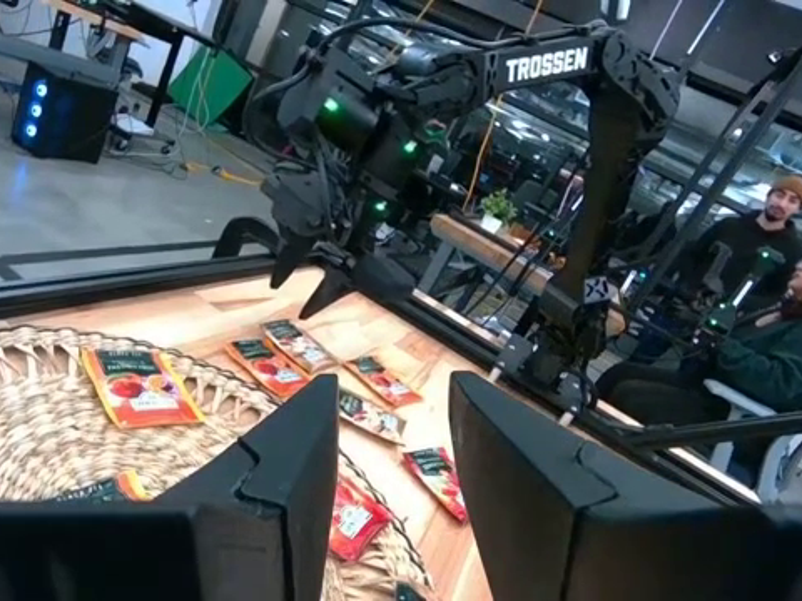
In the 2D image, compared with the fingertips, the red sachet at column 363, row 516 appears lower.
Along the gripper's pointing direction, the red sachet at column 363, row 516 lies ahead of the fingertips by 188 mm.
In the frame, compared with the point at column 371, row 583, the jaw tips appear higher.
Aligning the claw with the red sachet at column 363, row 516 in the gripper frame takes 2 mm to the left and 195 mm down.
